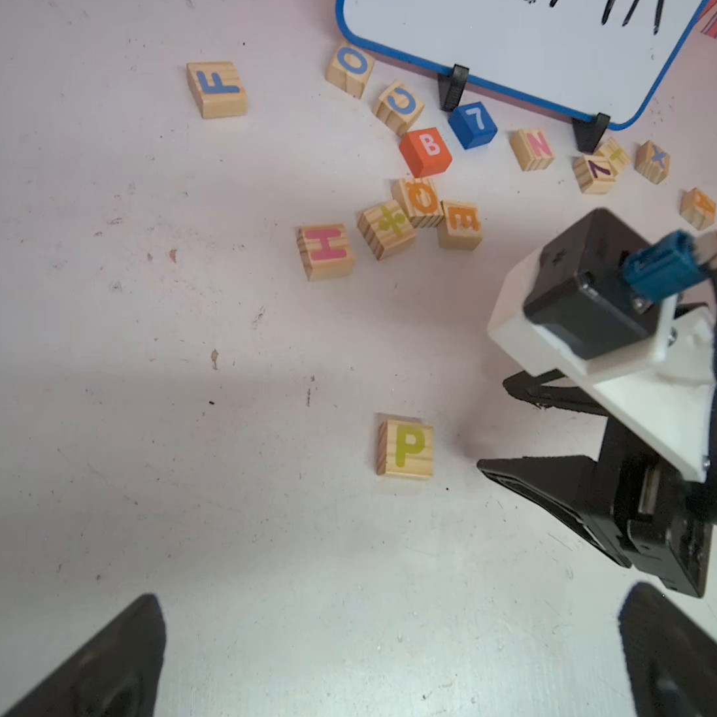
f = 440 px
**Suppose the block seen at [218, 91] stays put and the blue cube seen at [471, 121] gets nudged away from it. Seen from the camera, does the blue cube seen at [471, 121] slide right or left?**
Right

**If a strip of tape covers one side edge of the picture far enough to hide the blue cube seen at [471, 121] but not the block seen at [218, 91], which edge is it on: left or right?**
Right

